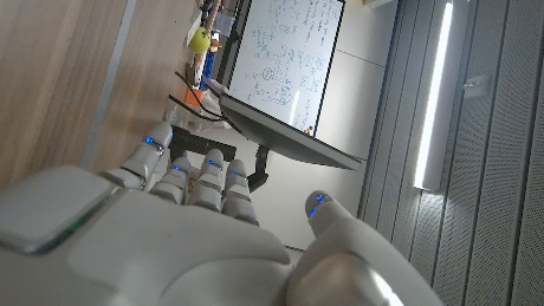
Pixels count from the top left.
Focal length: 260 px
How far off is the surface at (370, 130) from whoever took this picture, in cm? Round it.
The distance from the camera to the surface at (370, 130) is 256cm.
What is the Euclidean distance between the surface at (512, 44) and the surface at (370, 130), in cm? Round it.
The surface at (512, 44) and the surface at (370, 130) are 112cm apart.
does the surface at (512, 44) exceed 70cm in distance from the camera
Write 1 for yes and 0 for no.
1
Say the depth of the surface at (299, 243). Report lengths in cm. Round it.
The camera is separated from the surface at (299, 243) by 240cm.
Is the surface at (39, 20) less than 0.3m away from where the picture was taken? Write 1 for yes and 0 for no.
1
